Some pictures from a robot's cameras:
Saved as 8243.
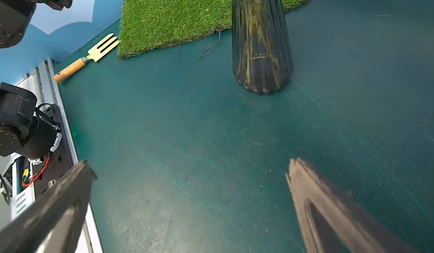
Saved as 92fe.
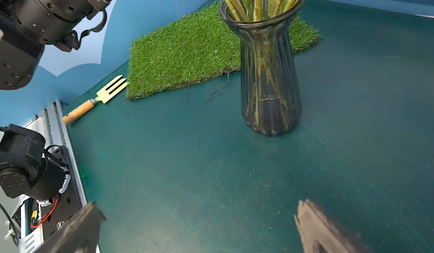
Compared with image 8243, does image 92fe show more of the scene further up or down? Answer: Up.
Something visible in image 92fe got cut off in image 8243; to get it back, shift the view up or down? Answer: Up.
